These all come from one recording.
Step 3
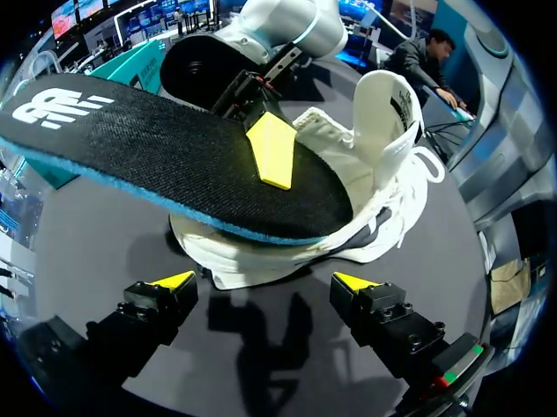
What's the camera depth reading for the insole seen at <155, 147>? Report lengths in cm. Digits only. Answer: 5.8
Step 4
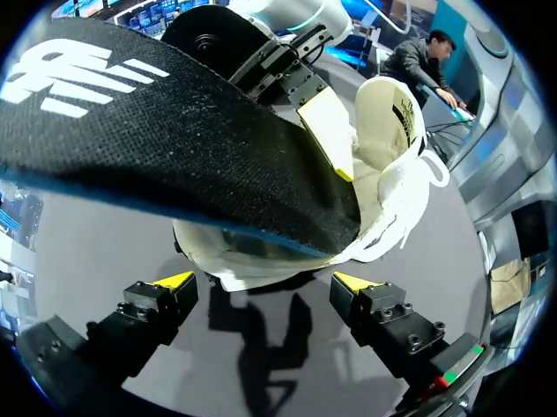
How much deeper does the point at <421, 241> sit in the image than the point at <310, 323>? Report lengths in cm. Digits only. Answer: 4.6
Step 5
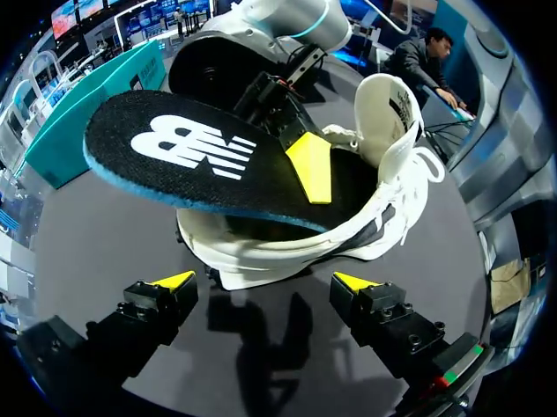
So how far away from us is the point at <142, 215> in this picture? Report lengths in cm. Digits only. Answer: 19.4
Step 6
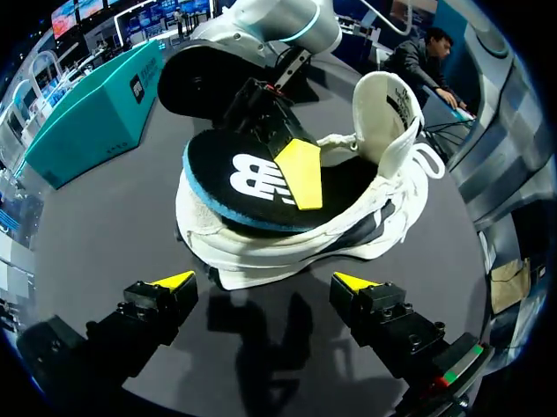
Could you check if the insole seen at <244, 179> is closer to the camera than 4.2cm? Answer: no
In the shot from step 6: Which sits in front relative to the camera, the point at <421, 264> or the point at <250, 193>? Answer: point at <250, 193>
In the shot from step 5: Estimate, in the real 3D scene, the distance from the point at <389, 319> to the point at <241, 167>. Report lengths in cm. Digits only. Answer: 8.9
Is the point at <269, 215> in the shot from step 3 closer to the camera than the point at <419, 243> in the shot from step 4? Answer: yes
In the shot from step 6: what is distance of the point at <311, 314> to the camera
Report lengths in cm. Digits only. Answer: 16.4
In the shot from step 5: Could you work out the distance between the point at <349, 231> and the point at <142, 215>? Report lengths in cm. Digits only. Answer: 23.5
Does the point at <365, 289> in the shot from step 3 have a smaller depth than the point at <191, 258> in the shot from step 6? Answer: yes
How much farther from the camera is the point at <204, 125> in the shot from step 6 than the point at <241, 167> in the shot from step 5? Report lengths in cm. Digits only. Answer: 19.3
